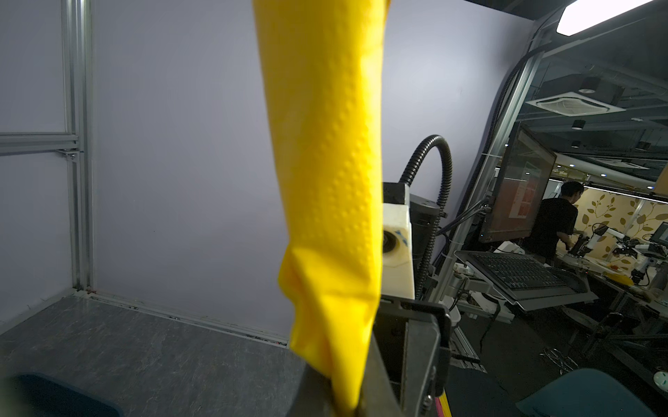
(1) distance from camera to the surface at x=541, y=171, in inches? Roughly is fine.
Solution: 24 in.
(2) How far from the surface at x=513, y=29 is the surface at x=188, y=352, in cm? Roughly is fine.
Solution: 107 cm.
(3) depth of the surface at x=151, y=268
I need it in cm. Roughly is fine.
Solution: 69 cm.
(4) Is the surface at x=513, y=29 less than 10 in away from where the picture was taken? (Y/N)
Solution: N.
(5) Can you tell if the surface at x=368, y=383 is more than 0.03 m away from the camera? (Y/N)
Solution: Y.
